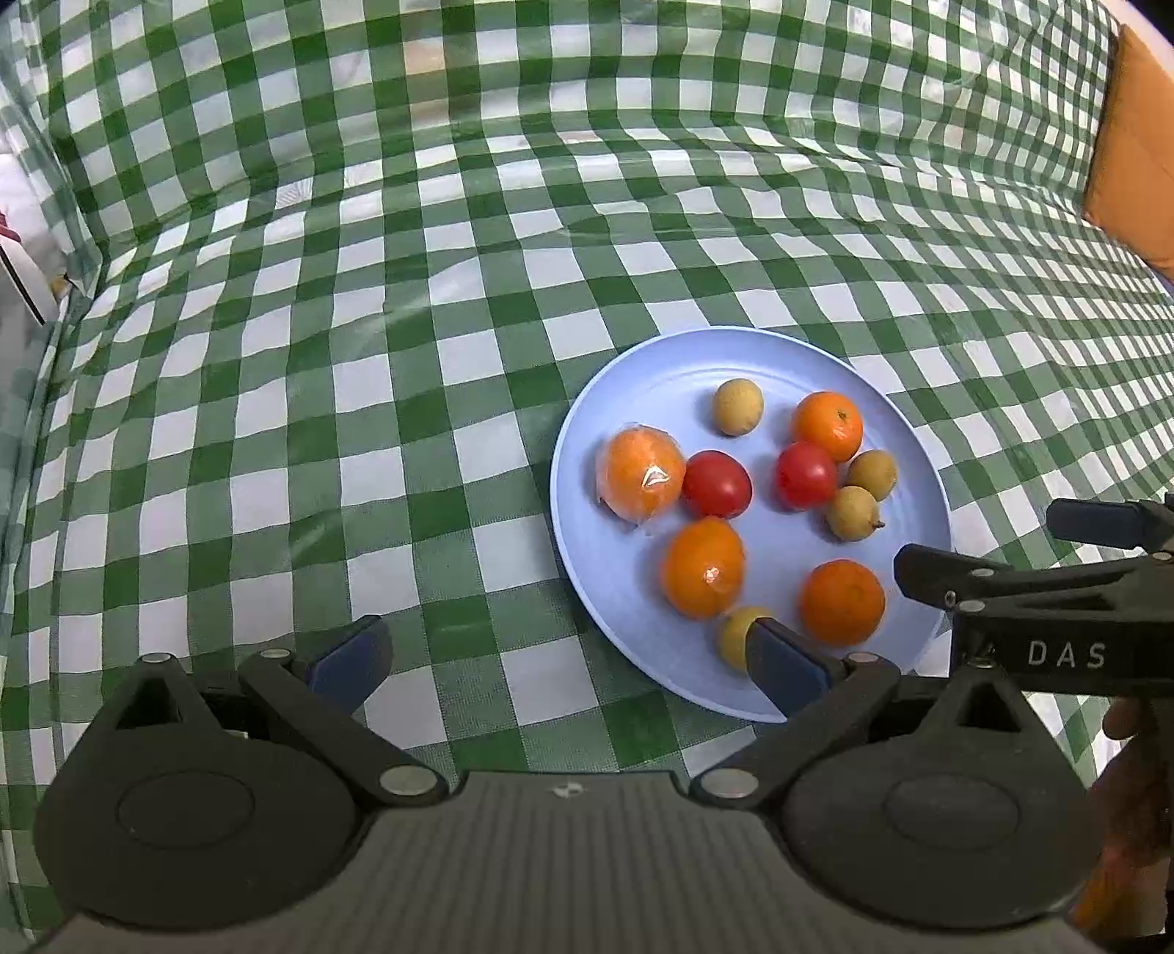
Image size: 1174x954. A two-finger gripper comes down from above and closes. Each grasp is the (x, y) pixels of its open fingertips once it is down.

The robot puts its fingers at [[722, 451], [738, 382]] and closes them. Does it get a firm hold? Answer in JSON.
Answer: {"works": true}

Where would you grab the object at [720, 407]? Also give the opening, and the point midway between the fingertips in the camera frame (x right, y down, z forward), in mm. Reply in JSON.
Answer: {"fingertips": [[690, 394], [772, 437]], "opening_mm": 46, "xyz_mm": [78, -36, 260]}

